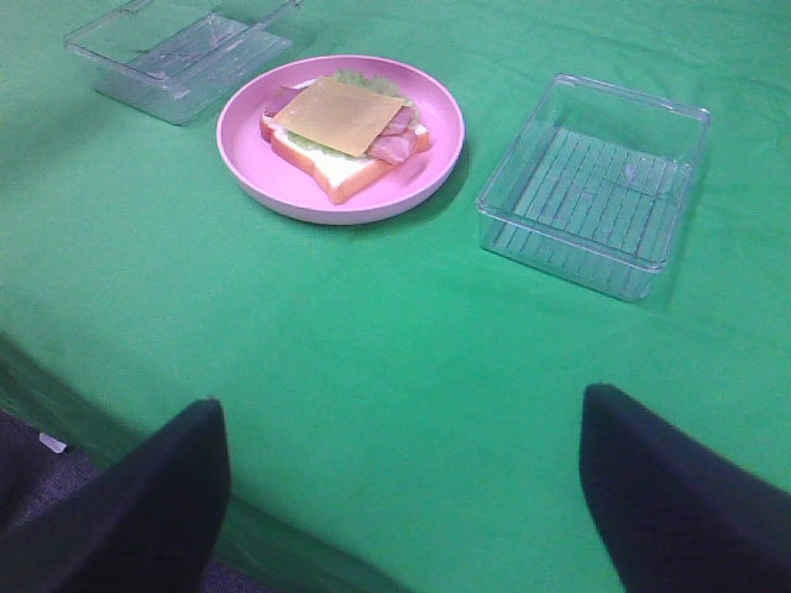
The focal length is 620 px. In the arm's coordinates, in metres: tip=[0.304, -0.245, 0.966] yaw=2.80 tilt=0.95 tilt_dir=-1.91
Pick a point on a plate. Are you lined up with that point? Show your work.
Plate: at (253, 167)
Where the gripper would land, going straight down: (384, 591)
Error right in the image ≈ -0.109 m
Error up in the image ≈ 0.316 m
Image right, in the arm's axes = (cos(yaw), sin(yaw)) = (cos(2.80), sin(2.80)) = (-0.942, 0.335)
Image up, in the arm's axes = (-sin(yaw), cos(yaw)) = (-0.335, -0.942)
Move = error right · image right + error up · image up = -0.109 · (-0.942, 0.335) + 0.316 · (-0.335, -0.942) = (-0.003, -0.334) m
Goal = tip + move = (0.304, -0.245) + (-0.003, -0.334) = (0.301, -0.579) m
Distance to move = √((-0.003)² + (-0.334)²) = 0.334 m
Lined up (within 0.02 m)? 0.334 ≥ 0.02, so no
